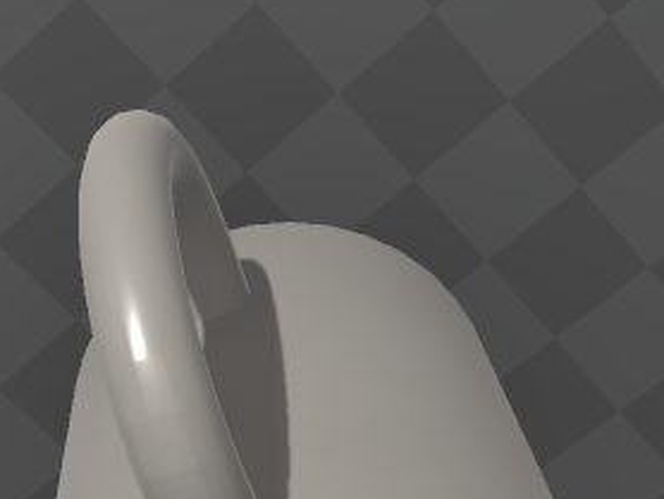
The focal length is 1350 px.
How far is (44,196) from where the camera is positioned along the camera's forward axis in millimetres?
212

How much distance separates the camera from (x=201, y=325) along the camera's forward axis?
0.610 feet

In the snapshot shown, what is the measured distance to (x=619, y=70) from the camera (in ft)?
0.702

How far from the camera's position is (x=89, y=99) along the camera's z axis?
0.680 feet

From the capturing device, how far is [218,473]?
123 millimetres

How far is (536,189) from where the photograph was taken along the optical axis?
220 mm

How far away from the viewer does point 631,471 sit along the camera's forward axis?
0.241 metres
